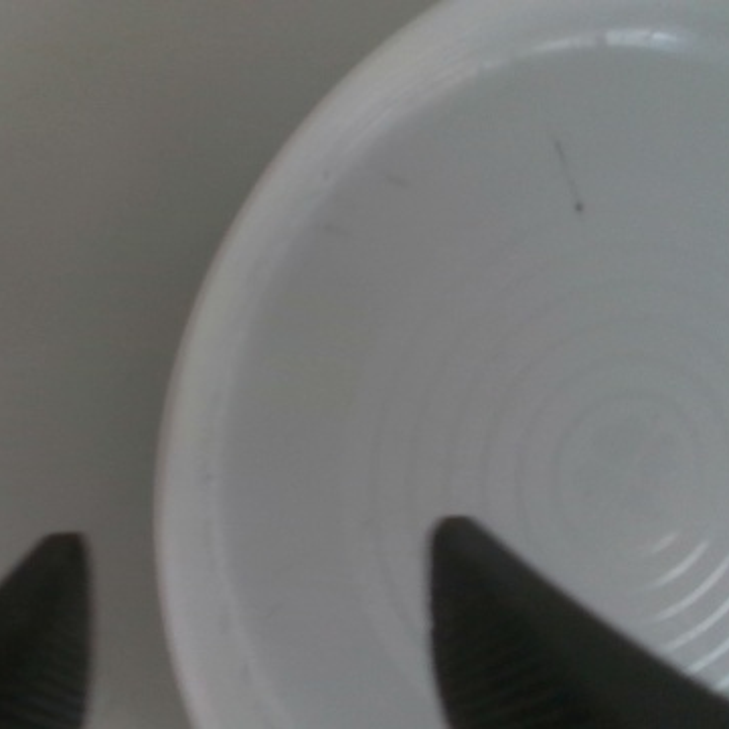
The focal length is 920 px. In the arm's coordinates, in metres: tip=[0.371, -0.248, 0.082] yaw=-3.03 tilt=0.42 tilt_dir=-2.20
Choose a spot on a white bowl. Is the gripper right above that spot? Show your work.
White bowl: pixel (563, 385)
Going straight down, the gripper lands at: (200, 539)
Error right in the image ≈ 0.071 m
Error up in the image ≈ 0.022 m
Image right, in the arm's axes = (cos(yaw), sin(yaw)) = (cos(-3.03), sin(-3.03)) = (-0.994, -0.111)
Image up, in the arm's axes = (-sin(yaw), cos(yaw)) = (0.111, -0.994)
Move = error right × image right + error up × image up = 0.071 × (-0.994, -0.111) + 0.022 × (0.111, -0.994) = (-0.068, -0.030) m
Goal = tip + move = (0.371, -0.248) + (-0.068, -0.030) = (0.303, -0.278) m
Length of the move = √((-0.068)² + (-0.030)²) = 0.074 m
Lined up (within 0.02 m)? 0.074 ≥ 0.02, so no
